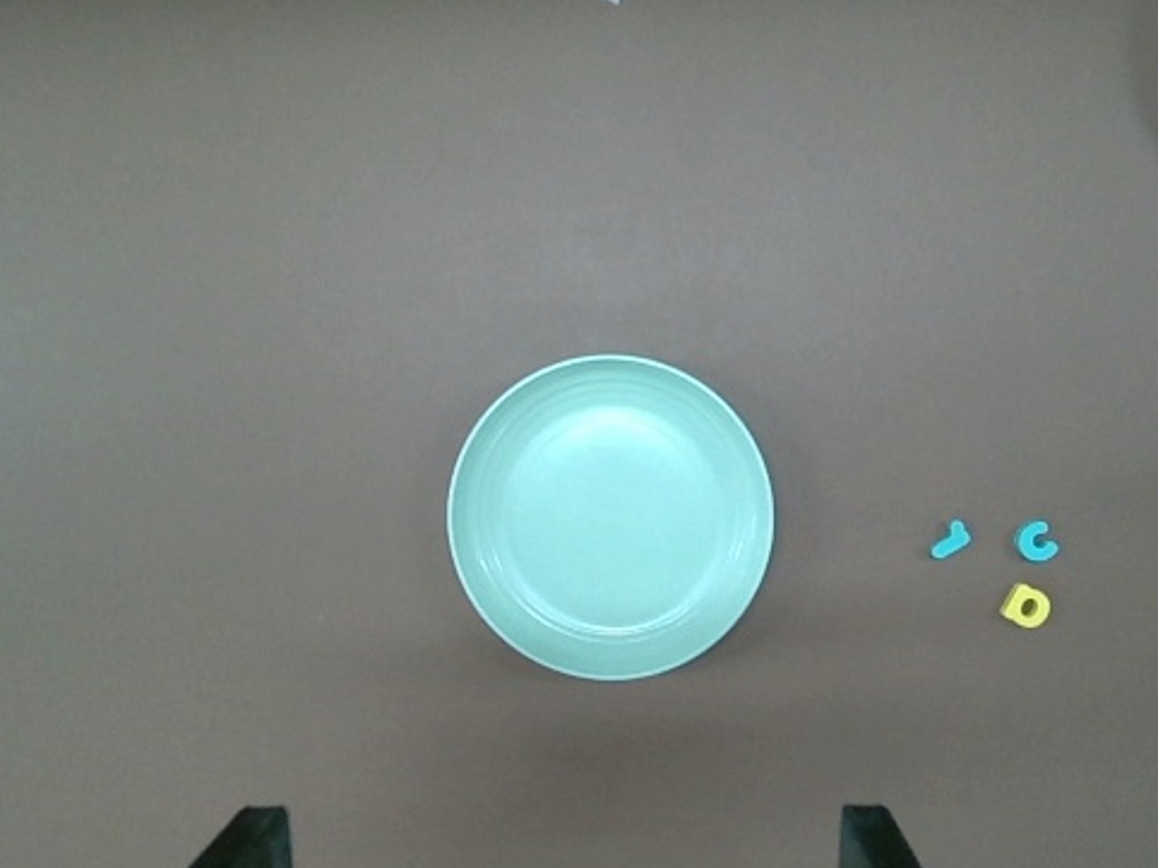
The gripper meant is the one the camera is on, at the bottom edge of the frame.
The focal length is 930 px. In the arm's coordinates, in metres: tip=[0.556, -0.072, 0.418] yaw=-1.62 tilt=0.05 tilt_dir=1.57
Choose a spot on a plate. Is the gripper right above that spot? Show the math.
Plate: at (611, 506)
Spot straight below the gripper: (642, 513)
Gap right in the image ≈ -0.019 m
Gap up in the image ≈ 0.005 m
Image right, in the arm's axes = (cos(yaw), sin(yaw)) = (cos(-1.62), sin(-1.62)) = (-0.049, -0.999)
Image up, in the arm's axes = (-sin(yaw), cos(yaw)) = (0.999, -0.049)
Move = gap right · image right + gap up · image up = -0.019 · (-0.049, -0.999) + 0.005 · (0.999, -0.049) = (0.006, 0.019) m
Target = tip + move = (0.556, -0.072) + (0.006, 0.019) = (0.562, -0.053) m
Length of the move = √(0.006² + 0.019²) = 0.01992 m
Lined up (within 0.02 m)? 0.01992 < 0.02, so yes
